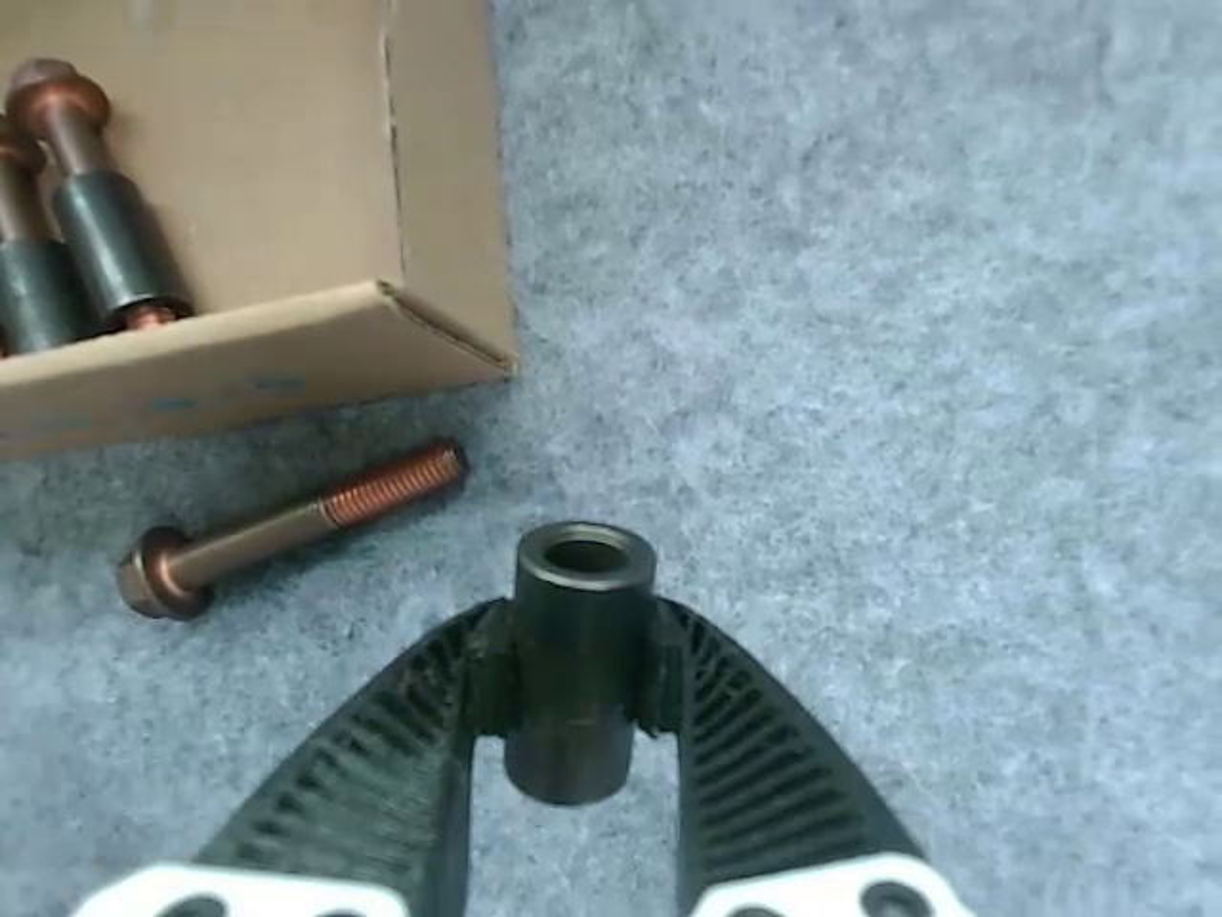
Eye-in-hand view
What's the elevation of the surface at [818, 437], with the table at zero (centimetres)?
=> 0 centimetres
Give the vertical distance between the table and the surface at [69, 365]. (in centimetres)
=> 5 centimetres
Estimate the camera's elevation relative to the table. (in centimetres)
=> 16 centimetres
